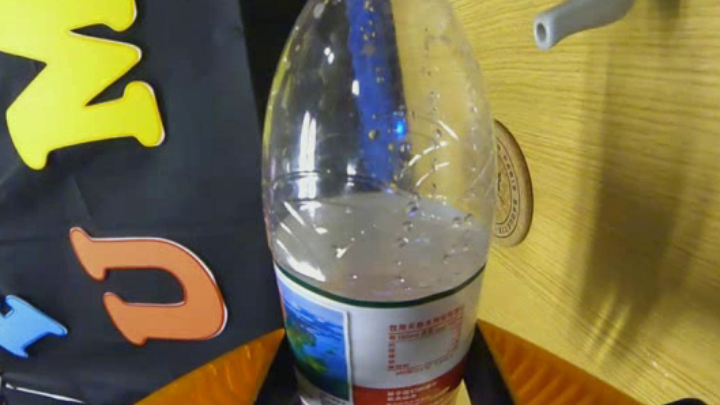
what is distance of point (452, 103) to the camera
=> 8.9 cm
How far back from the lens is point (389, 75)?
=> 8.5 cm
Find the distance between point (347, 205) and the camera.
=> 9.2 cm
distance camera point (259, 10)
=> 54.0 cm
